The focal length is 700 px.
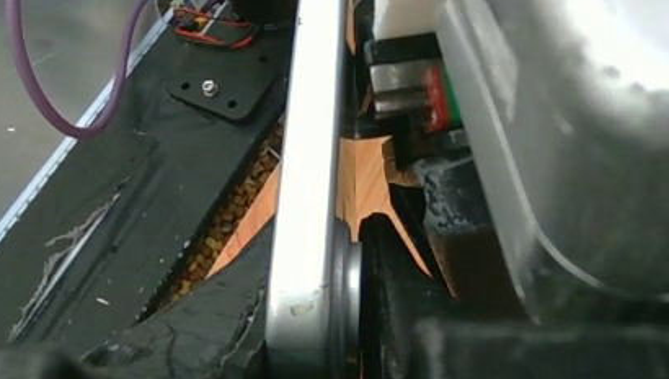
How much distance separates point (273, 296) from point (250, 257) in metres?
0.03

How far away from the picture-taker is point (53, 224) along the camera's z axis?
18.18 inches

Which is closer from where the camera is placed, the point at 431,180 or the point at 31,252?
the point at 431,180

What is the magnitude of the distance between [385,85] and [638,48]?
2.31 inches

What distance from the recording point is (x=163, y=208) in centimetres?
45.4

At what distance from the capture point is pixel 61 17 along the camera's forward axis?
0.55m

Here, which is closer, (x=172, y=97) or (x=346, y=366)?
(x=346, y=366)

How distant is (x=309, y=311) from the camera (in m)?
0.08

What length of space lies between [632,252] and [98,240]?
440 millimetres

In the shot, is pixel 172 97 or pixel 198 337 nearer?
pixel 198 337

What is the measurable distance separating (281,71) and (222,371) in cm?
42.3

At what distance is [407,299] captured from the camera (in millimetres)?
94

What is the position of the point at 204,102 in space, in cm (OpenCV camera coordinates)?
(-8.7, -6.0, 47.7)

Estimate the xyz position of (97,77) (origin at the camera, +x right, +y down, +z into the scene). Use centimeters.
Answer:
(-17.4, -8.3, 51.6)

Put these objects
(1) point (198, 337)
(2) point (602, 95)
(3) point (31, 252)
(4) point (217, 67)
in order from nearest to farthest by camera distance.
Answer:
1. (2) point (602, 95)
2. (1) point (198, 337)
3. (3) point (31, 252)
4. (4) point (217, 67)

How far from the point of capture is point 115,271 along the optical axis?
0.44 metres

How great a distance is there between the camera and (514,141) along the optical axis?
5.3cm

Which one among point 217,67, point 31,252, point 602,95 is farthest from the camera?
point 217,67

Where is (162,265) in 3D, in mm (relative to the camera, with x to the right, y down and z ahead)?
(-105, 46, 438)

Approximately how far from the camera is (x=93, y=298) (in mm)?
435

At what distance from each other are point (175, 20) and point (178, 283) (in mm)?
203

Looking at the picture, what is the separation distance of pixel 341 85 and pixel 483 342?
6.8 centimetres

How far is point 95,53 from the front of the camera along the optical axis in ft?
1.73
